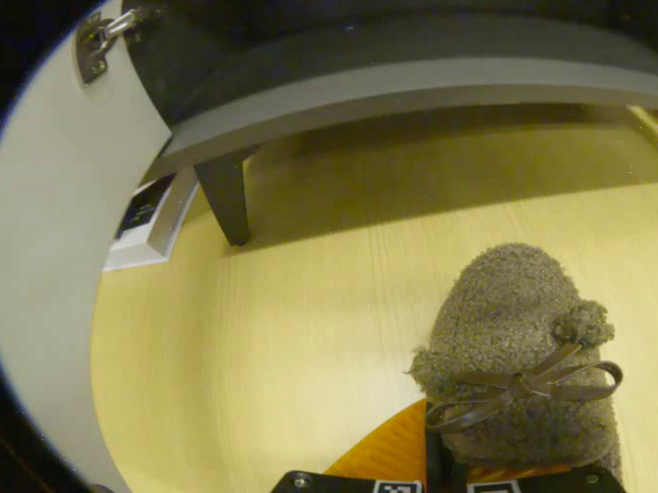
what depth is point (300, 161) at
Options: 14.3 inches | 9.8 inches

14.3 inches

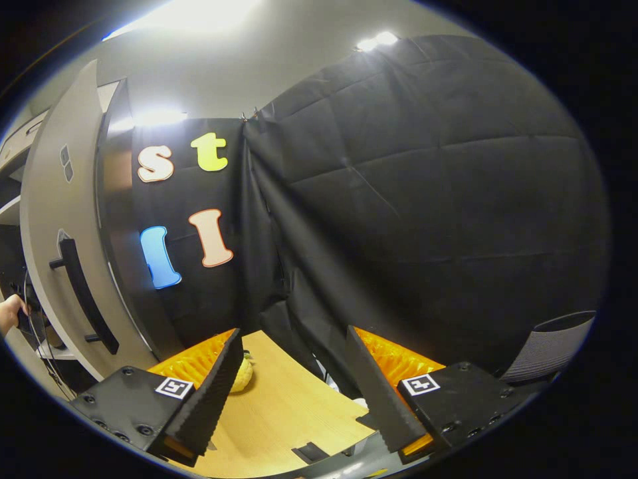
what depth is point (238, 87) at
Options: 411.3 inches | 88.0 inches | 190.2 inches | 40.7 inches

40.7 inches

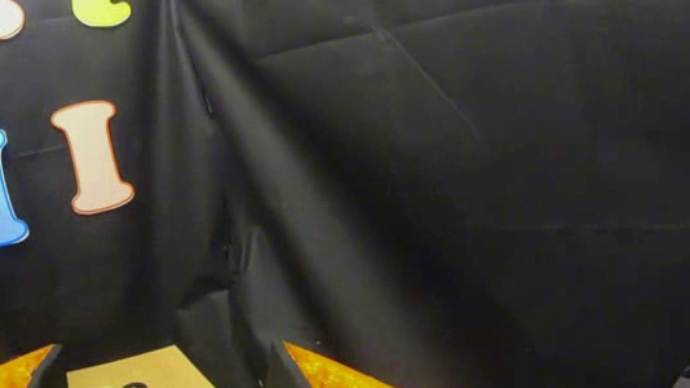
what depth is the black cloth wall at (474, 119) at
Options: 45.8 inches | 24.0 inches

24.0 inches

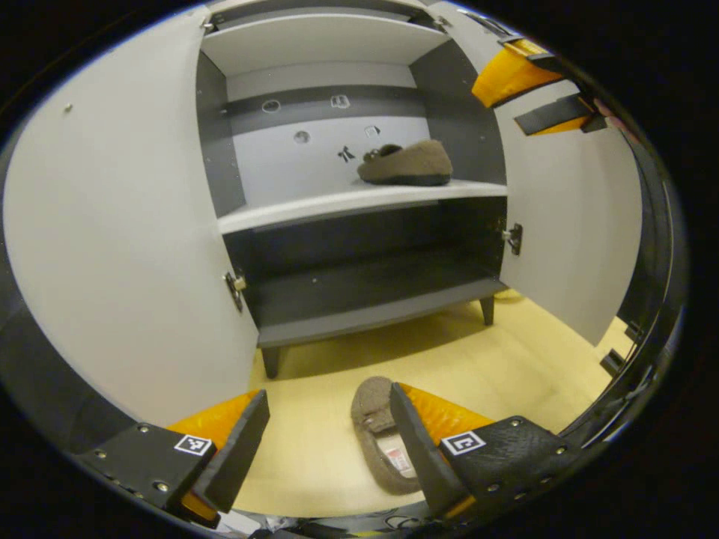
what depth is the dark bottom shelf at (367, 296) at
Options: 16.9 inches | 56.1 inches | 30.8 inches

16.9 inches

